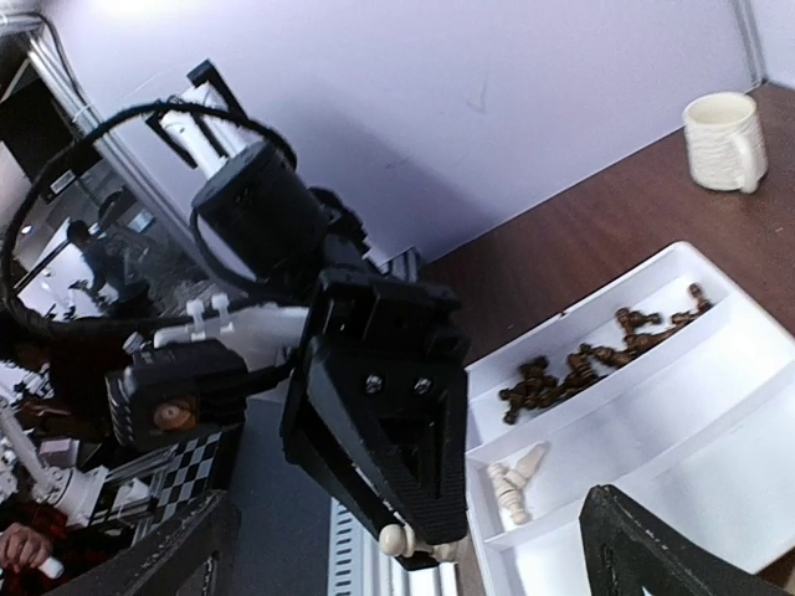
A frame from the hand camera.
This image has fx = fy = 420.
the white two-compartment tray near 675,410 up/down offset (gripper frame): 103 mm down.
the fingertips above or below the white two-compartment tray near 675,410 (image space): Below.
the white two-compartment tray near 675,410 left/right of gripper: Right.
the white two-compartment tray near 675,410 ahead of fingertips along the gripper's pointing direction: 151 mm.
